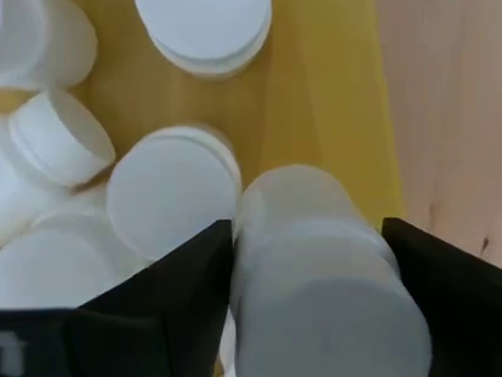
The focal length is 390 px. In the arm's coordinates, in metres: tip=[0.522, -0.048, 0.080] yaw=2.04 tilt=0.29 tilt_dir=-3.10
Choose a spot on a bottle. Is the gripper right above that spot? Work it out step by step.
Bottle: pixel (7, 172)
Going straight down, the gripper lands at: (312, 237)
Gap right in the picture ≈ -0.099 m
Gap up in the picture ≈ 0.017 m
Picture right, in the arm's axes = (cos(yaw), sin(yaw)) = (cos(2.04), sin(2.04)) = (-0.452, 0.892)
Picture up, in the arm's axes = (-sin(yaw), cos(yaw)) = (-0.892, -0.452)
Move = gap right × picture right + gap up × picture up = -0.099 × (-0.452, 0.892) + 0.017 × (-0.892, -0.452) = (0.030, -0.096) m
Goal = tip + move = (0.522, -0.048) + (0.030, -0.096) = (0.552, -0.144) m
Length of the move = √(0.030² + (-0.096)²) = 0.101 m
Lined up (within 0.02 m)? 0.101 ≥ 0.02, so no
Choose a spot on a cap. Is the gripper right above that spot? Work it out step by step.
Cap: pixel (61, 138)
Going straight down, the gripper lands at: (312, 237)
Gap right in the picture ≈ -0.081 m
Gap up in the picture ≈ 0.029 m
Picture right, in the arm's axes = (cos(yaw), sin(yaw)) = (cos(2.04), sin(2.04)) = (-0.452, 0.892)
Picture up, in the arm's axes = (-sin(yaw), cos(yaw)) = (-0.892, -0.452)
Move = gap right × picture right + gap up × picture up = -0.081 × (-0.452, 0.892) + 0.029 × (-0.892, -0.452) = (0.011, -0.085) m
Goal = tip + move = (0.522, -0.048) + (0.011, -0.085) = (0.533, -0.133) m
Length of the move = √(0.011² + (-0.085)²) = 0.086 m
Lined up (within 0.02 m)? 0.086 ≥ 0.02, so no
